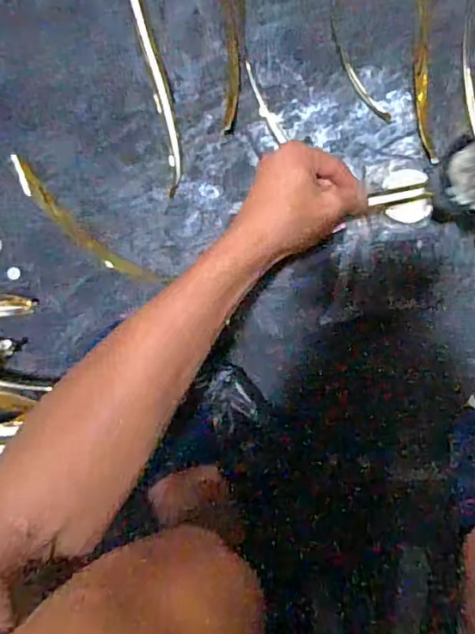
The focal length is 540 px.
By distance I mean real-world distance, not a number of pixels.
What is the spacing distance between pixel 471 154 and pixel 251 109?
221 mm

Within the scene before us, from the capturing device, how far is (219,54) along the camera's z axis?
1.632 ft

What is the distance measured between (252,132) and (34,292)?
0.262 m

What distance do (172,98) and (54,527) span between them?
1.195ft

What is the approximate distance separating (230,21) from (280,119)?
111 mm

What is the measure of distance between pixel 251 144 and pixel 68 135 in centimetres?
18.0

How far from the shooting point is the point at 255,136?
1.647ft

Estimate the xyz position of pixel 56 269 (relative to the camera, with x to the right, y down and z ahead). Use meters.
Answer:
(-0.175, -0.050, 0.548)

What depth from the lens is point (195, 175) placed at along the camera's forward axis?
20.21 inches

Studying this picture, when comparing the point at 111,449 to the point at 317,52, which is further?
the point at 317,52

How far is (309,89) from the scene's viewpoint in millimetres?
487

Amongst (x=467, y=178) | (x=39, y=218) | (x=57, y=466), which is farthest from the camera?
(x=39, y=218)

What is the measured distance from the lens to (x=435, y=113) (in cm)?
48.3

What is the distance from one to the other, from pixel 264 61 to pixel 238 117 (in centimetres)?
6.0

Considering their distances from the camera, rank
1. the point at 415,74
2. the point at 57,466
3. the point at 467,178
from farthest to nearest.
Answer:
1. the point at 415,74
2. the point at 467,178
3. the point at 57,466

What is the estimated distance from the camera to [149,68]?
495 millimetres

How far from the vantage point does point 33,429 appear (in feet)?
1.106

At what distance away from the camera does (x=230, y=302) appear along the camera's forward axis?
1.231ft

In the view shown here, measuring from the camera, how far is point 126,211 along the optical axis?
52.9cm

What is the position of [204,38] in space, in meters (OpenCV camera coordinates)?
(-0.034, -0.274, 0.499)

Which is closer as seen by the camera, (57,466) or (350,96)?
(57,466)

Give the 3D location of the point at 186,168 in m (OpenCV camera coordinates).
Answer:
(-0.049, -0.145, 0.512)
